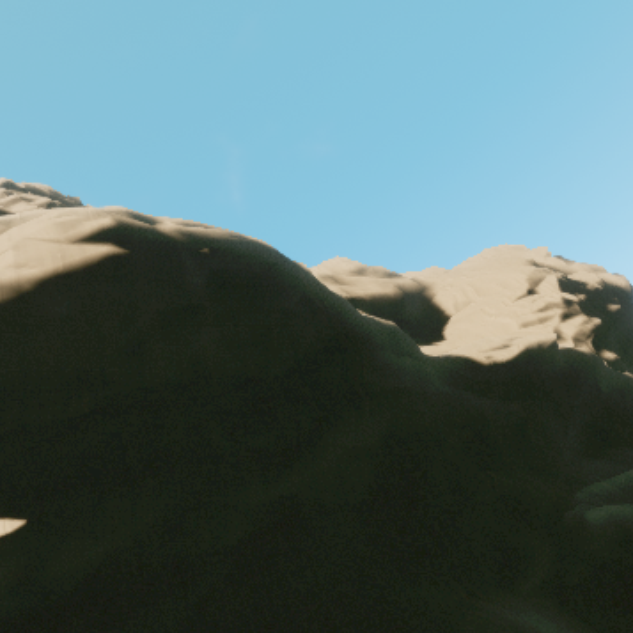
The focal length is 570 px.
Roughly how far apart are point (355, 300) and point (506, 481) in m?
34.5

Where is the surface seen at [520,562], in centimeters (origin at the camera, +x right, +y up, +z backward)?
(997, -1217, -2911)

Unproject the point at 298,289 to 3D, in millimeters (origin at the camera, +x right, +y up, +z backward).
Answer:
(-1237, 1705, -35968)

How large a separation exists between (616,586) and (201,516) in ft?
65.4

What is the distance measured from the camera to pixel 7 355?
22841mm

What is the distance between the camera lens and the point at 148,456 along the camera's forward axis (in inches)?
916

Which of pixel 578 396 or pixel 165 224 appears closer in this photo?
pixel 165 224

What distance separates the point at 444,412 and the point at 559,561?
32.6 feet

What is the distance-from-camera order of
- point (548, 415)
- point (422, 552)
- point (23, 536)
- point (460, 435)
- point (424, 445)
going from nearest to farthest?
point (23, 536)
point (422, 552)
point (424, 445)
point (460, 435)
point (548, 415)

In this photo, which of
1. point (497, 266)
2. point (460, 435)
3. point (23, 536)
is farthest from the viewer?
point (497, 266)

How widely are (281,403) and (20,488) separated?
1270 cm

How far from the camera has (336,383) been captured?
105ft

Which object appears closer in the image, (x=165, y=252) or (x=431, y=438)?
(x=165, y=252)

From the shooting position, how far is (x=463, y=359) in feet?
146

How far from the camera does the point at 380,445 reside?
32.3 metres

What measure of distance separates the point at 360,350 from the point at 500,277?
126 ft

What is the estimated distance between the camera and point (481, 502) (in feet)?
107

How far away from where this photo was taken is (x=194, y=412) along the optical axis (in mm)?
26967

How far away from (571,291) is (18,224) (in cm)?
5557

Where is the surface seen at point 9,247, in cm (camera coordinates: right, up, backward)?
(-1487, 334, -2640)

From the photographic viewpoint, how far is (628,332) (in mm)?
62492

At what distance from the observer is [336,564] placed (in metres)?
25.3

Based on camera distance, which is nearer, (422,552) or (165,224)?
(422,552)
